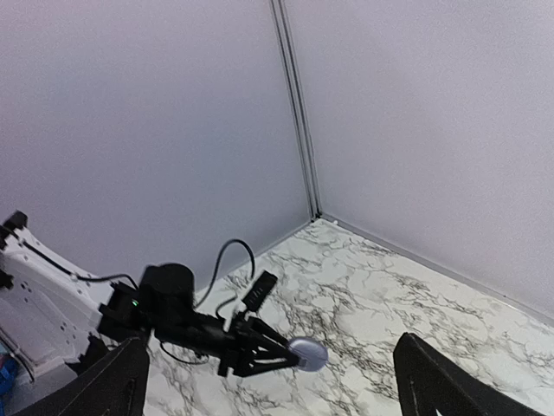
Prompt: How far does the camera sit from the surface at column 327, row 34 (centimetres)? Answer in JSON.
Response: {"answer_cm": 65.0}

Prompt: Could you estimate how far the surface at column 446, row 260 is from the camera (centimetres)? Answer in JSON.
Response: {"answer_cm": 63.3}

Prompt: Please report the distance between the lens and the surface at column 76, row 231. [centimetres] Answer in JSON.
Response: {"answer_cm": 59.3}

